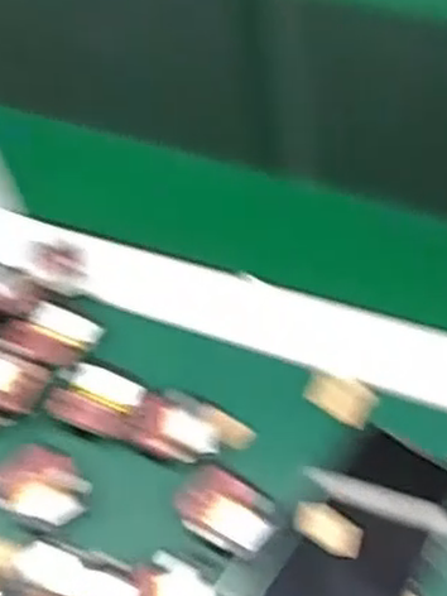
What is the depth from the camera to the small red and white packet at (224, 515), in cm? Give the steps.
Opposite edges: (184, 483), (268, 540)
Actual size across the view ~ 5.2 cm
Size in pixels = sqrt((268 - 184)**2 + (540 - 483)**2) = 102 px
Focal length ~ 860 px
Distance from the camera = focal length * actual size / size in pixels = 860 * 5.2 / 102 = 43.8 cm
